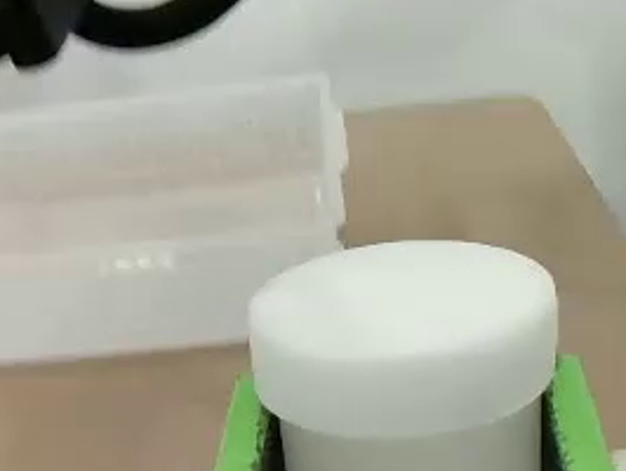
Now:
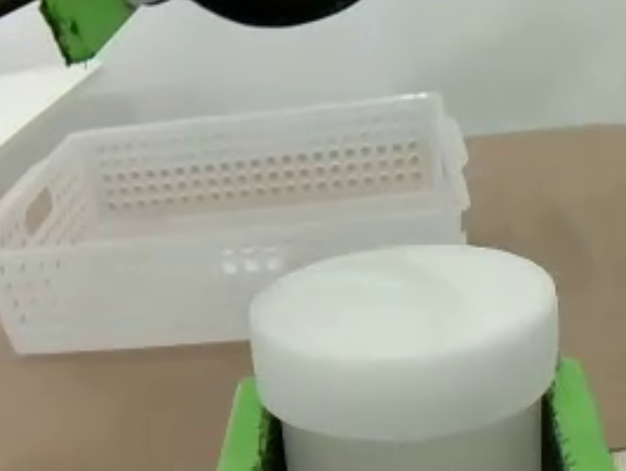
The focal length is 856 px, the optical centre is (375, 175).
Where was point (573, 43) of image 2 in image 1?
out of view
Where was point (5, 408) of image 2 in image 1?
out of view
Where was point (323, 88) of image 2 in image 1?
[230, 42]
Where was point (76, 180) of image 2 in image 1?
out of view
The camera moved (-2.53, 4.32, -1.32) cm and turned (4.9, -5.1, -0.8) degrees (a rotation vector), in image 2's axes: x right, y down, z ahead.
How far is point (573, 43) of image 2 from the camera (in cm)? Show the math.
Match in image 1: out of view, so can't triangulate
Depth by eye: about 138.9 cm
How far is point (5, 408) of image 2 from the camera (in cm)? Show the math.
Match in image 1: out of view, so can't triangulate
Depth by eye: about 42.8 cm
